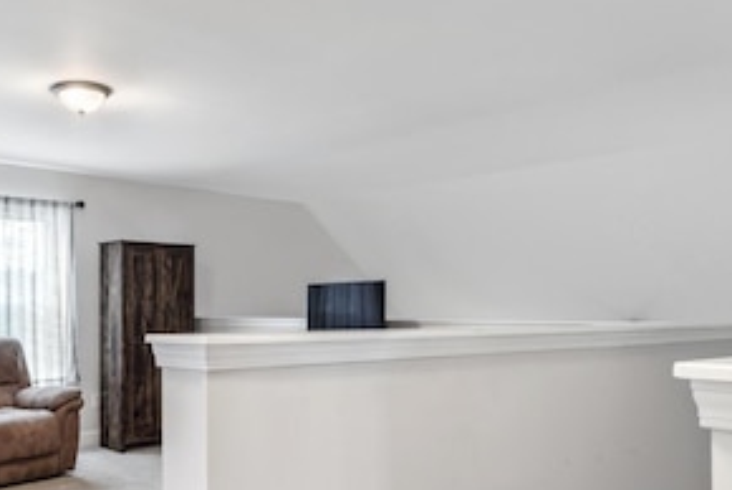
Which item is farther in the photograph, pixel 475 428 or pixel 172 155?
pixel 172 155

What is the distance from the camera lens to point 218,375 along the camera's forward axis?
1543mm

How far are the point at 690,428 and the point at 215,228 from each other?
480 centimetres

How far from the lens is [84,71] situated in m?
3.48

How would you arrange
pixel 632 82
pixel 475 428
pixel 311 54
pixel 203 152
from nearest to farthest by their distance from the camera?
pixel 475 428 → pixel 311 54 → pixel 632 82 → pixel 203 152

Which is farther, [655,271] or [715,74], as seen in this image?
[655,271]

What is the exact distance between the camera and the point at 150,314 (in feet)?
19.8

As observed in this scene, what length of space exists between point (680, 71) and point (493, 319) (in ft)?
10.4

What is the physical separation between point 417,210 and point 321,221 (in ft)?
4.80

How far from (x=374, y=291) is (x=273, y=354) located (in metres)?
3.33

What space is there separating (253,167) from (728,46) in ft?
11.1

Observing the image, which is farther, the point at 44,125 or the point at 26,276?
the point at 26,276

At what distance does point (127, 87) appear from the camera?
376 centimetres

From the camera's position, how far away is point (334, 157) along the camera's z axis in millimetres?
5591

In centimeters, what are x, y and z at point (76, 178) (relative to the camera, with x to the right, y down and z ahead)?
(-249, -57, 602)

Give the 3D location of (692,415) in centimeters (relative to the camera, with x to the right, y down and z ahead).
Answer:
(130, 72, 328)

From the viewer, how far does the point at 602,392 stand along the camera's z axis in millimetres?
2827

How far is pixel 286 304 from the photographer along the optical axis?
7.69 meters

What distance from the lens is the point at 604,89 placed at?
4185mm

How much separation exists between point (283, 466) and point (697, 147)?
3.76 m

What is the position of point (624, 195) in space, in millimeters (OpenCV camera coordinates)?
(1607, -289, 5205)

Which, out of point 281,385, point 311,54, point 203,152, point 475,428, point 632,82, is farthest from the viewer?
point 203,152

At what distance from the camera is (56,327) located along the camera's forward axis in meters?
5.77
